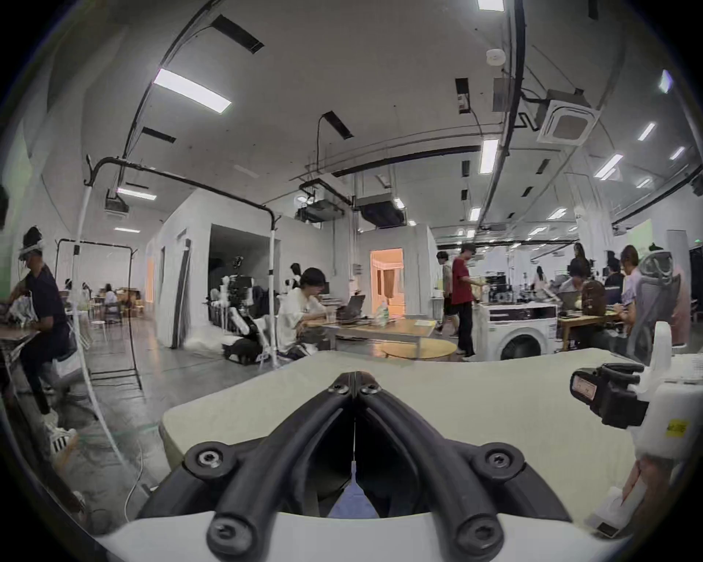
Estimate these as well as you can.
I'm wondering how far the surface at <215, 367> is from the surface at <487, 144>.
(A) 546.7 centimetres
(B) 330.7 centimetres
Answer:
A
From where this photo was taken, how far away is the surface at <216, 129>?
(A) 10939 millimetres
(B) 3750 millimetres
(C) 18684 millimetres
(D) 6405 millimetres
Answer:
B
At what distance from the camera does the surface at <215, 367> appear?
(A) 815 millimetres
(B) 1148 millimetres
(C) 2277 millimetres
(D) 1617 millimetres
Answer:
C
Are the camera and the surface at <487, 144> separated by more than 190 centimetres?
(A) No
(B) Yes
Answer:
B
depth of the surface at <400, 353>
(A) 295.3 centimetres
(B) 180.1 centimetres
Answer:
B
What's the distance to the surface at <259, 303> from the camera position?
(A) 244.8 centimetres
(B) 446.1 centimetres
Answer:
B
